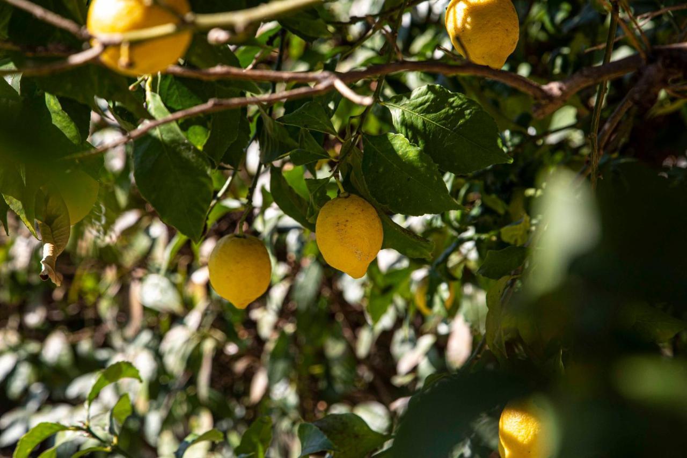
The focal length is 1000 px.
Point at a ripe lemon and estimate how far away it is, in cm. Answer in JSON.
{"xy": [349, 234], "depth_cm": 103.0}
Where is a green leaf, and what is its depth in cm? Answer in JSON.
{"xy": [173, 174], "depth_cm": 93.0}
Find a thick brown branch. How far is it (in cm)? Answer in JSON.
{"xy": [210, 109], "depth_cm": 80.7}
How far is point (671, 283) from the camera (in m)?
0.667
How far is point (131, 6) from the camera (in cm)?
78.3
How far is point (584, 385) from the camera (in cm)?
68.3
